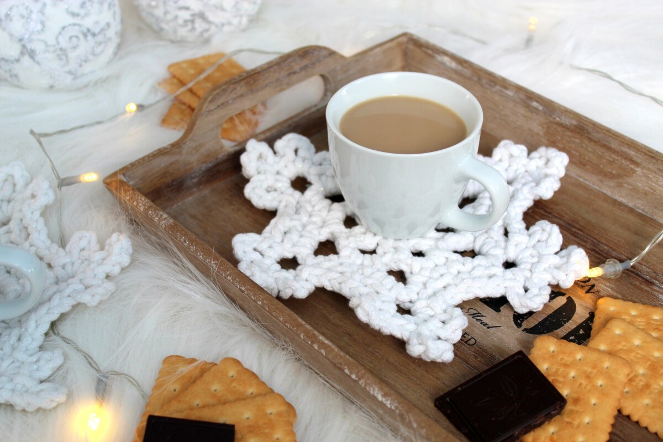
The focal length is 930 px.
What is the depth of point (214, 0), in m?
0.723
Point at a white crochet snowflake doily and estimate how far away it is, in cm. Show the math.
Pixel: (415, 258)
Endpoints: (238, 235), (585, 266)
Size in pixels = sqrt((585 - 238)**2 + (266 - 235)**2) = 348 px
Physical size ~ 19.5 cm
Depth = focal length * physical size / size in pixels = 930 * 19.5 / 348 = 52.1 cm
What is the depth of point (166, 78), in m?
0.717
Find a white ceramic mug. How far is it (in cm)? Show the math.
Pixel: (412, 175)
Endpoints: (334, 95), (487, 227)
Size in pixels = sqrt((487 - 334)**2 + (227 - 95)**2) = 202 px
Physical size ~ 10.9 cm
Depth = focal length * physical size / size in pixels = 930 * 10.9 / 202 = 50.2 cm
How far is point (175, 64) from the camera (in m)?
0.717
